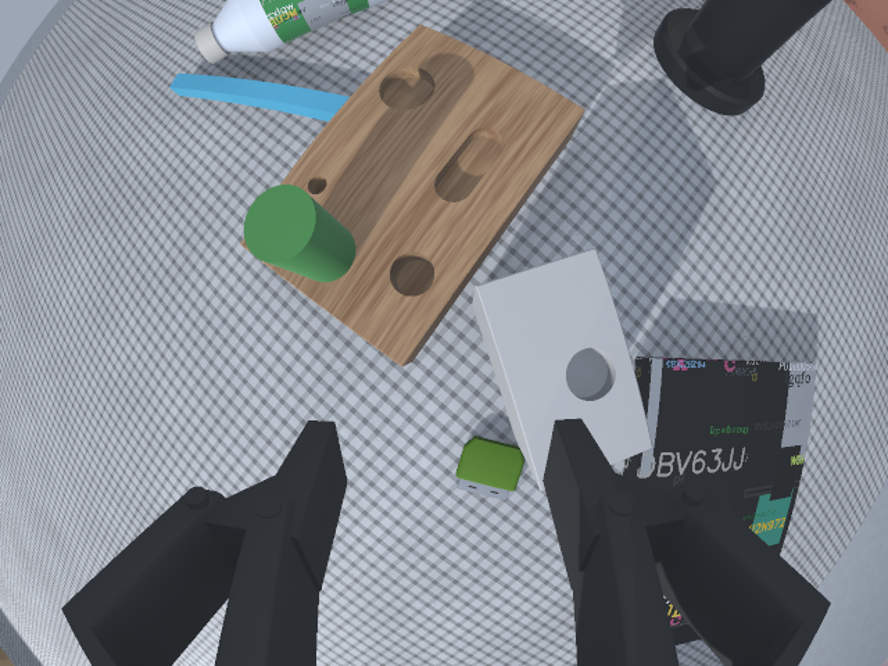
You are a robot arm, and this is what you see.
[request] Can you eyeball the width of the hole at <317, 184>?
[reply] 1.0 cm
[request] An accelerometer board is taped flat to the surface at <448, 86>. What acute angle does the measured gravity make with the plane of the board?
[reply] 90 degrees
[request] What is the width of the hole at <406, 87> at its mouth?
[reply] 2.9 cm
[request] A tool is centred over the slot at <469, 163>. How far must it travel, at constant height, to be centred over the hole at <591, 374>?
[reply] 10.3 cm
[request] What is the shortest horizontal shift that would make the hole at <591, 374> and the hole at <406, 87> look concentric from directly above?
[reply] 15.8 cm
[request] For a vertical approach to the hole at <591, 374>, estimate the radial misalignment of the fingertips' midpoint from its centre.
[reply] 5.0 cm
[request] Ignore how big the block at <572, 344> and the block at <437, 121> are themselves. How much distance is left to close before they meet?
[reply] 0.8 cm
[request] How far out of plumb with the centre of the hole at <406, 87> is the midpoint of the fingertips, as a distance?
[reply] 15.7 cm
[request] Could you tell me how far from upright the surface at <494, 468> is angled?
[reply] 90 degrees
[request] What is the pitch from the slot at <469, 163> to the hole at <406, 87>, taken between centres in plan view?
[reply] 5.6 cm
